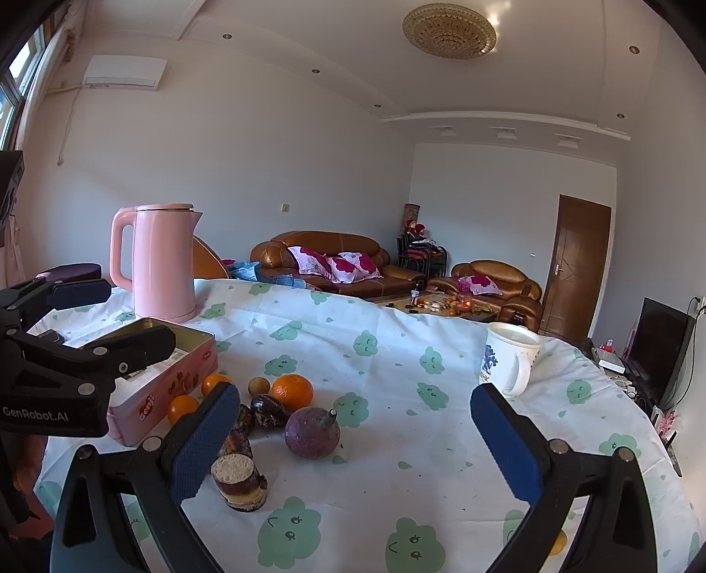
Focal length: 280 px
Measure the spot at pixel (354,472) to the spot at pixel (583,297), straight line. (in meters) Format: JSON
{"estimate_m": 4.34}
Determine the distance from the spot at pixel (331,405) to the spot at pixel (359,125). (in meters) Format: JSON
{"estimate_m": 4.03}
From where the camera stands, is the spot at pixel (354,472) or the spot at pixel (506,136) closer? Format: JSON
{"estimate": "spot at pixel (354,472)"}
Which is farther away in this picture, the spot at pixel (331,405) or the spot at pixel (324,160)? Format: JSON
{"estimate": "spot at pixel (324,160)"}
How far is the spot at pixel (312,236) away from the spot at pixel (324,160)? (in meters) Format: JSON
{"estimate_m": 1.03}
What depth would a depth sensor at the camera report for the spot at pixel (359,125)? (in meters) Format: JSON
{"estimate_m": 3.51}
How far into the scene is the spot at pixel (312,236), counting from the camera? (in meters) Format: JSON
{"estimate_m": 3.12}
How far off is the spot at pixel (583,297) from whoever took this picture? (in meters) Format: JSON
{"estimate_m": 3.03}
